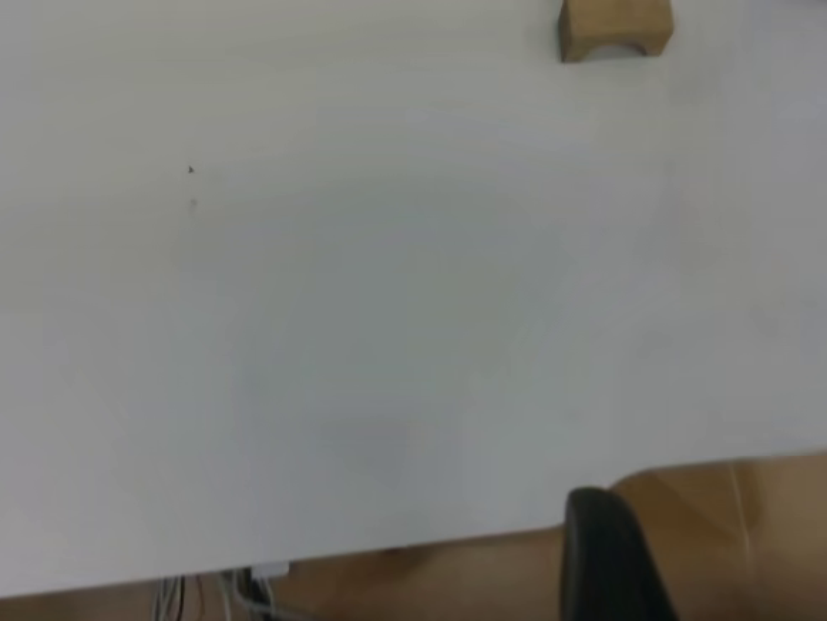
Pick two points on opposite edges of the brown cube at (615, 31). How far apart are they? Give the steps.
Actual size ≈ 6.4 cm
Endpoints: (560, 31), (672, 31)
Size in pixels = 672 − 560 = 112 px
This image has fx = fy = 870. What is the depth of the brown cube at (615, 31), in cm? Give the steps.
Depth = focal length × actual size / size in pixels = 870 × 6.4 / 112 = 49.7 cm
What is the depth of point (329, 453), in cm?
48.1
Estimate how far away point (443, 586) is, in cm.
115.8
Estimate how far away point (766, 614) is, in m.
1.190
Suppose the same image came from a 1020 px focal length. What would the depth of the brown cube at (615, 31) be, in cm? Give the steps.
Depth = focal length × actual size / size in pixels = 1020 × 6.4 / 112 = 58.3 cm
